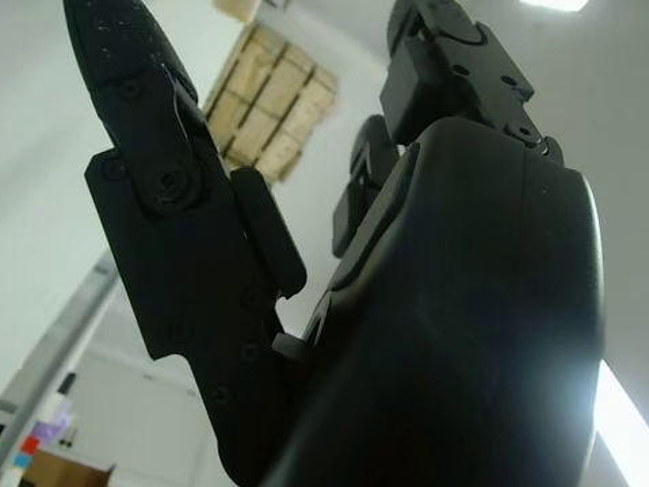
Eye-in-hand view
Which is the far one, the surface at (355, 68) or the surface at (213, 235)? surface at (355, 68)
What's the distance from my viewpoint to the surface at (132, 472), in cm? 323
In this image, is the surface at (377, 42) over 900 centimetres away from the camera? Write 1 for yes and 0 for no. 0
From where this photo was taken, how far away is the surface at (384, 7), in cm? 374
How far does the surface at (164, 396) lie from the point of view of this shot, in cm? 375
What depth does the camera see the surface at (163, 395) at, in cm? 375
